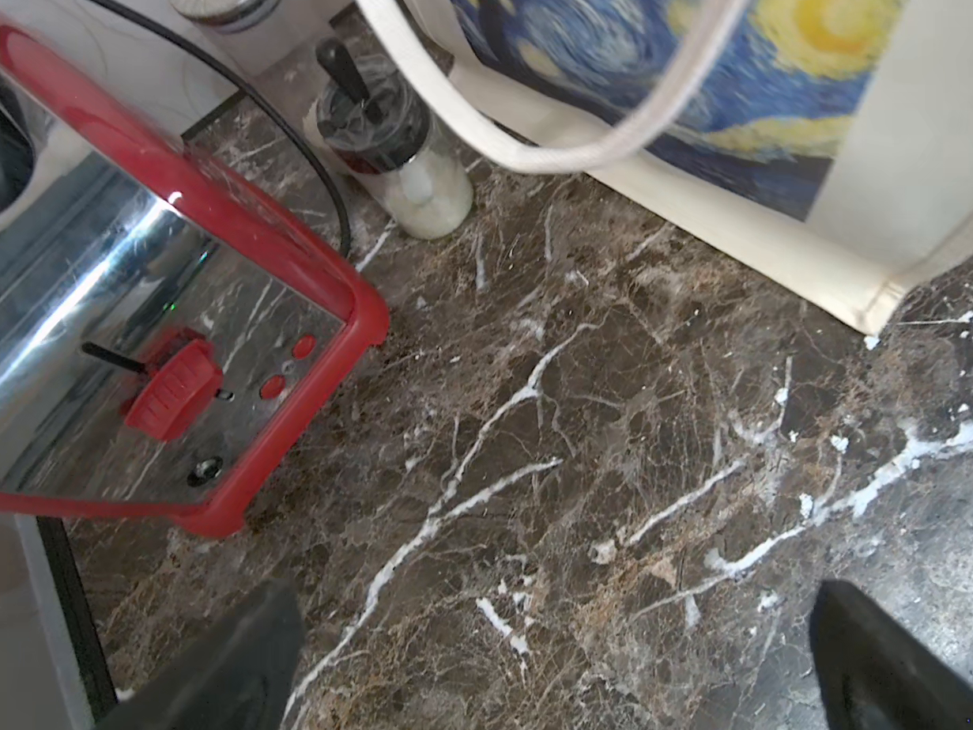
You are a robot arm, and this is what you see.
If the small bottle at x=382, y=130 were moved to the opposite side of the gripper, would it then be to the left of the gripper from the camera's view?
no
Are both of these false from the camera's view: 'the small bottle at x=382, y=130 is left of the gripper' and 'the gripper is right of the small bottle at x=382, y=130'?
no
